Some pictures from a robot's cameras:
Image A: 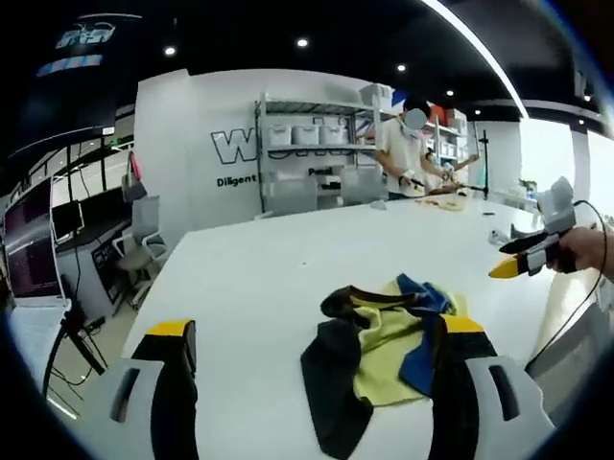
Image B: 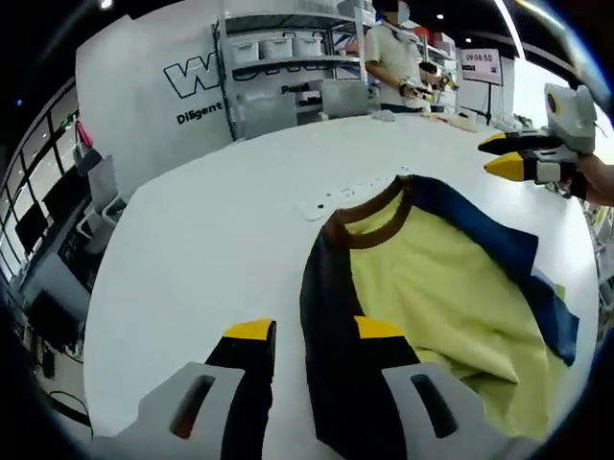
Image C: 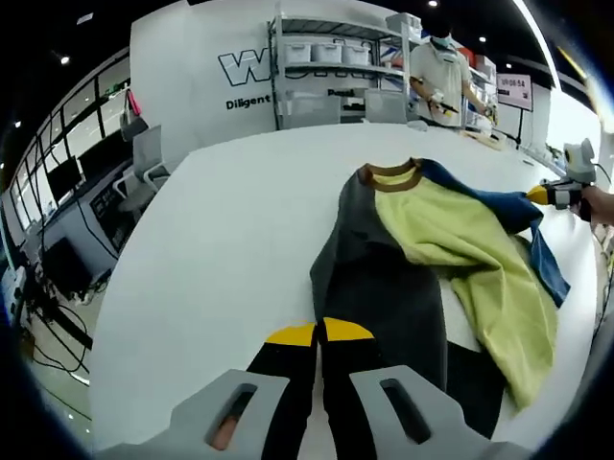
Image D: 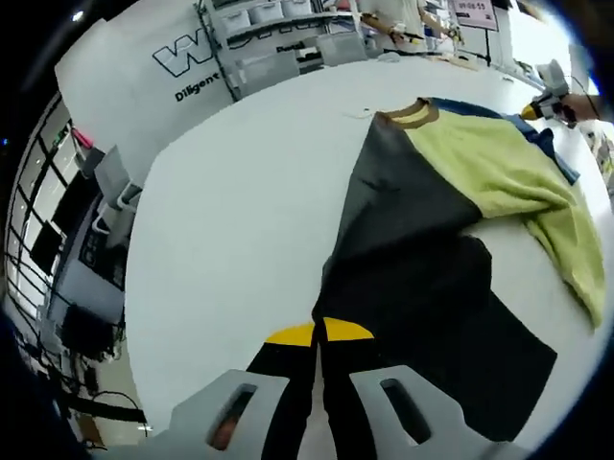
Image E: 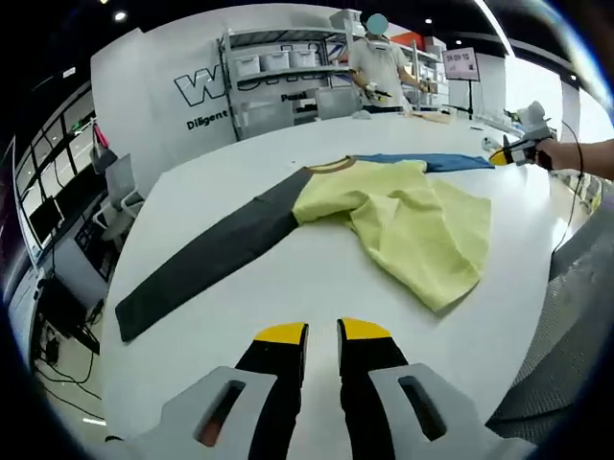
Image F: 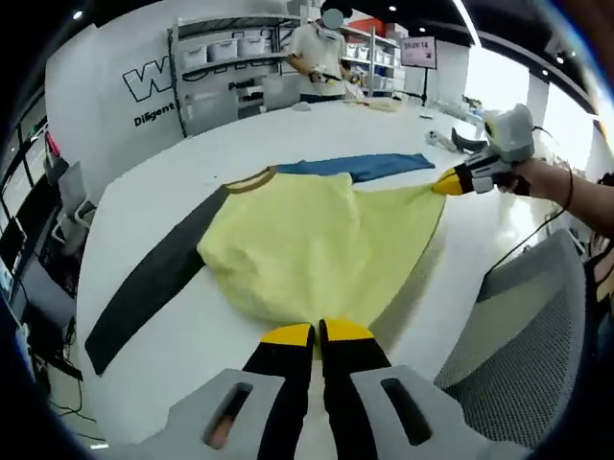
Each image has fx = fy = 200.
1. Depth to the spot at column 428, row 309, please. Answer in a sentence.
Seen from the camera, the spot at column 428, row 309 lies at a depth of 0.21 meters.
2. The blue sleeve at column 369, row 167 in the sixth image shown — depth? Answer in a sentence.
The camera is separated from the blue sleeve at column 369, row 167 in the sixth image shown by 0.46 meters.
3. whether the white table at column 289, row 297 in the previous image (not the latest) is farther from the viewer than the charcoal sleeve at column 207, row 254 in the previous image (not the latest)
No
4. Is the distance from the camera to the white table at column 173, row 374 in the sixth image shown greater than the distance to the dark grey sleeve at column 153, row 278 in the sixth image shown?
No
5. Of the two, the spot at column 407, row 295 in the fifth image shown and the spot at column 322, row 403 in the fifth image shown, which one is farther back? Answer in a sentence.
Of the spot at column 407, row 295 in the fifth image shown and the spot at column 322, row 403 in the fifth image shown, the camera is farther from the spot at column 407, row 295 in the fifth image shown.
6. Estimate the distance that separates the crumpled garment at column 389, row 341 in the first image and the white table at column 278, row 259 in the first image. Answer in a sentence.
The distance from the crumpled garment at column 389, row 341 in the first image to the white table at column 278, row 259 in the first image is 0.42 meters.
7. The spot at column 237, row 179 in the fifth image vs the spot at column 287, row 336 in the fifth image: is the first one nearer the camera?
No
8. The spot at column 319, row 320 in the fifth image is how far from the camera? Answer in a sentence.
Seen from the camera, the spot at column 319, row 320 in the fifth image lies at a depth of 0.17 meters.
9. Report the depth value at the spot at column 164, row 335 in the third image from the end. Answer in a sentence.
Seen from the camera, the spot at column 164, row 335 in the third image from the end lies at a depth of 0.14 meters.
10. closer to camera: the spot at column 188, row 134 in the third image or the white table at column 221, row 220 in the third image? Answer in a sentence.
Checking the spot at column 188, row 134 in the third image against the white table at column 221, row 220 in the third image, the one with less depth is the white table at column 221, row 220 in the third image.
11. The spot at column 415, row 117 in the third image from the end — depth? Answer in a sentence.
The spot at column 415, row 117 in the third image from the end is at a depth of 0.24 meters.
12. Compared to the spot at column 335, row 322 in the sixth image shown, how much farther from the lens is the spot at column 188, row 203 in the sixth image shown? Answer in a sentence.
The camera's distance to the spot at column 188, row 203 in the sixth image shown is greater than its distance to the spot at column 335, row 322 in the sixth image shown by 0.29 meters.
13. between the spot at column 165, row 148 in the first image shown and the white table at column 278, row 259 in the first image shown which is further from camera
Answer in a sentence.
Of the two, the spot at column 165, row 148 in the first image shown and the white table at column 278, row 259 in the first image shown, the farther is the spot at column 165, row 148 in the first image shown.
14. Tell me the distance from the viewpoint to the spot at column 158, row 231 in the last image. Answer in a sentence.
From where the picture was taken, the spot at column 158, row 231 in the last image is about 0.33 meters away.
